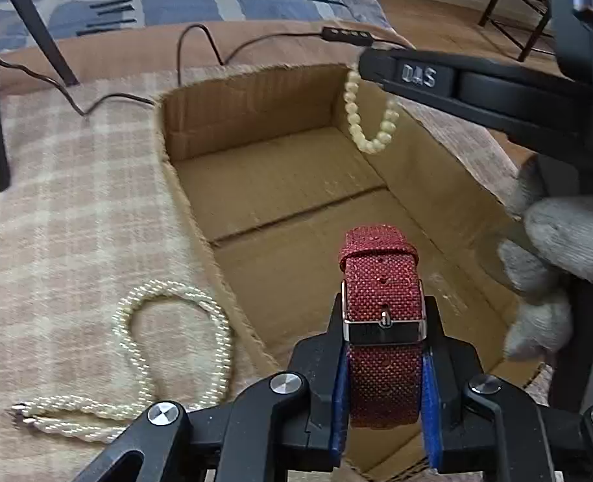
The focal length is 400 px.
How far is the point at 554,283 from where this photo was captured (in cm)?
11.3

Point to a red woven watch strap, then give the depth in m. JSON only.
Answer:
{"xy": [383, 296], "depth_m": 0.093}

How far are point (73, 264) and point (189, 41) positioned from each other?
28.0 cm

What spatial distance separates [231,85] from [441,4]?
182.1 centimetres

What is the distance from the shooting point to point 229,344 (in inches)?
8.58

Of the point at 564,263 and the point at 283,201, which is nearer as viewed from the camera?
the point at 564,263

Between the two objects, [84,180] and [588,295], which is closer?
[588,295]

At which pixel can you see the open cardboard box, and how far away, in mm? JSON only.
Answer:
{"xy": [198, 198], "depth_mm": 271}

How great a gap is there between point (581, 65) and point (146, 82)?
35.6 centimetres

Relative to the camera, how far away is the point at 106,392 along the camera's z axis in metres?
0.19

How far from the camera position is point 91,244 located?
241mm

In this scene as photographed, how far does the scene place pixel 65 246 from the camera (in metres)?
0.23

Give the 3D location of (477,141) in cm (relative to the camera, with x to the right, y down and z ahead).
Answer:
(18.0, -9.9, 36.2)

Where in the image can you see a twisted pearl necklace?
(174, 368)

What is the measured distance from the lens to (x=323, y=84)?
304 mm

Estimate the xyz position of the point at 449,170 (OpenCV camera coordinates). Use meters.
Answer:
(0.104, -0.048, 0.257)

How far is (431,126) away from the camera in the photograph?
0.37 metres

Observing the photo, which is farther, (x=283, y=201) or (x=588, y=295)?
(x=283, y=201)

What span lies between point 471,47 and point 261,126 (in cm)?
141.7

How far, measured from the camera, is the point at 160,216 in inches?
10.39
